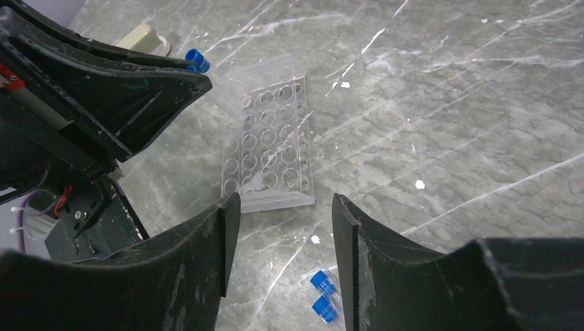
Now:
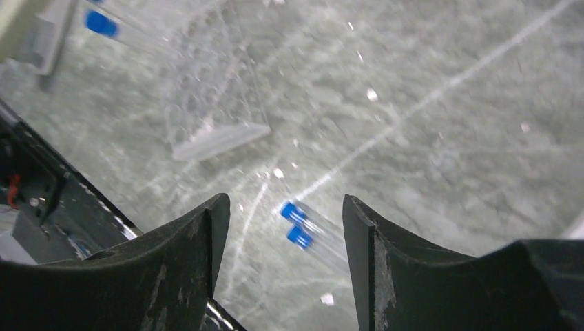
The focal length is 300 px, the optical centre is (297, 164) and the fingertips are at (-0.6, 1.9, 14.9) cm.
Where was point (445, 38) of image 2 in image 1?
[497, 148]
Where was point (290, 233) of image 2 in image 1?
[315, 302]
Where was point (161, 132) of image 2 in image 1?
[213, 178]
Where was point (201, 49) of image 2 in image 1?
[268, 115]
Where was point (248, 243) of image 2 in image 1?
[269, 303]
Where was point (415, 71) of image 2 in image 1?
[464, 171]
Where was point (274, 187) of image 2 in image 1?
[308, 252]
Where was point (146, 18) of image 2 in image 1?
[228, 80]
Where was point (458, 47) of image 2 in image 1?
[509, 158]
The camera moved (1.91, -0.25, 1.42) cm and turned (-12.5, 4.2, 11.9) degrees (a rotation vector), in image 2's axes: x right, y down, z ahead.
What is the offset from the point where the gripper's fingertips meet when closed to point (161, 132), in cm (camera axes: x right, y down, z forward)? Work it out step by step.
Same point in image 1: (213, 178)
Lens distortion: small
Without the rotation = (213, 178) rotated by (12.5, -4.2, -11.9) degrees = (186, 132)
Shift in x = 186 - 161 = 25 px
Pixels from centre = 186 - 297 = -111 px
Depth = (focal length * move right - pixels from centre * move ahead) / shift = (300 * 1.91 - (-111) * 1.42) / 25 = (573 - (-157.62)) / 25 = 730.62 / 25 = 29.2 cm
Right of the camera = (x - centre x) * depth / focal length = (161 - 297) * 29.2 / 300 = -13.2 cm
Down from the camera = (y - centre y) * depth / focal length = (132 - 164) * 29.2 / 300 = -3.1 cm
Offset = (right, down, depth) - fingertips = (-13.2, -3.1, 29.2) - (-0.6, 1.9, 14.9) = (-12.6, -5.0, 14.3) cm
Between the fingers? no
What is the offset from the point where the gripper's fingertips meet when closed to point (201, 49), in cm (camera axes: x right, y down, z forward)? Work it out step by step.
Same point in image 1: (268, 115)
Lens distortion: small
Without the rotation = (268, 115) rotated by (12.5, -4.2, -11.9) degrees = (226, 54)
Shift in x = 226 - 201 = 25 px
Pixels from centre = 226 - 297 = -71 px
Depth = (focal length * move right - pixels from centre * move ahead) / shift = (300 * 1.91 - (-71) * 1.42) / 25 = (573 - (-100.82)) / 25 = 673.82 / 25 = 27.0 cm
Right of the camera = (x - centre x) * depth / focal length = (201 - 297) * 27.0 / 300 = -8.6 cm
Down from the camera = (y - centre y) * depth / focal length = (49 - 164) * 27.0 / 300 = -10.3 cm
Offset = (right, down, depth) - fingertips = (-8.6, -10.3, 27.0) - (-0.6, 1.9, 14.9) = (-8.0, -12.2, 12.1) cm
Between the fingers? no
